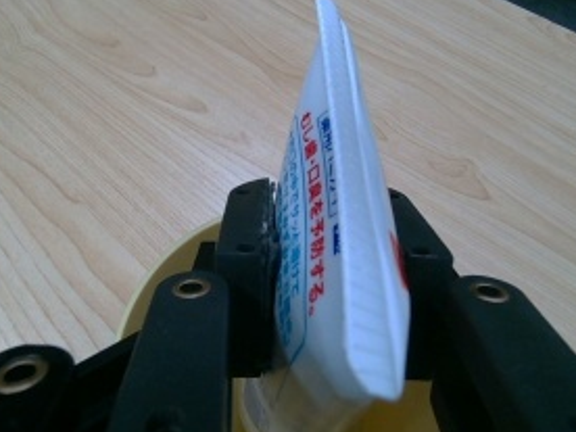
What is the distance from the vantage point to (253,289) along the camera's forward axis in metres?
0.080

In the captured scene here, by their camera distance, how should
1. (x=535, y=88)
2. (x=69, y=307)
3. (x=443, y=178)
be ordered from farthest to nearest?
(x=535, y=88)
(x=443, y=178)
(x=69, y=307)

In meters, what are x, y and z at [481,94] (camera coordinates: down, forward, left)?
(-0.078, 0.294, -0.125)

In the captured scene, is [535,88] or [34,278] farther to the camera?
[535,88]

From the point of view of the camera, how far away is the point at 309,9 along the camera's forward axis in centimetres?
33.5

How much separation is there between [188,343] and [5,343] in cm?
18.9

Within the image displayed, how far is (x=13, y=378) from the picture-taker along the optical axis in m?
0.060

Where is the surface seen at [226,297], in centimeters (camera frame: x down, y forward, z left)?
(1.3, 7.2, 1.0)

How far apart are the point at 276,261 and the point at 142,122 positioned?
0.715ft

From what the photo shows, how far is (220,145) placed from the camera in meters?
0.267

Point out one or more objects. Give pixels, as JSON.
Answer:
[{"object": "white toothpaste tube", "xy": [341, 213]}, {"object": "yellow mug", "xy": [142, 301]}]

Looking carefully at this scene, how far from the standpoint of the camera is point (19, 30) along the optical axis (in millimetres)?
315

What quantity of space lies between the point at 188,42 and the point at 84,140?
10.3 centimetres

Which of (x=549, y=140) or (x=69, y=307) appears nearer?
(x=69, y=307)

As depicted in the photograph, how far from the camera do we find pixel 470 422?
0.065 meters

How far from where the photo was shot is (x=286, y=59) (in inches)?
12.05

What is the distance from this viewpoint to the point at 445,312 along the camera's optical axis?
0.243 feet

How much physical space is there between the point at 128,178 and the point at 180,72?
89 millimetres
